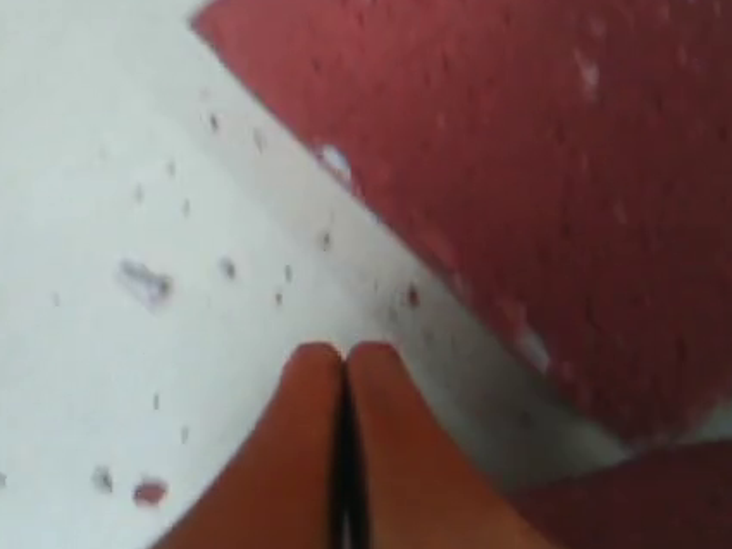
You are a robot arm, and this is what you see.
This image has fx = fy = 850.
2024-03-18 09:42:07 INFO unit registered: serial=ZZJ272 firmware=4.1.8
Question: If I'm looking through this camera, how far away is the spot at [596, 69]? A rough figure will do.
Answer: Approx. 15cm

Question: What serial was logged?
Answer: The logged serial is ZZJ272.

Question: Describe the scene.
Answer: A blurry close-up shows two orange gripper fingers pointing in from the bottom edge. Beyond them is a pale surface dotted with small dark and reddish specks, with a large dark red, straight-edged area at the upper right. More dark red shows at the lower right corner.

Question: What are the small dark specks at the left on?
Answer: They are scattered on a pale, whitish surface.

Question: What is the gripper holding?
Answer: The gripper doesn't appear to be holding anything, as its two orange fingers are close together with no object visible between them.

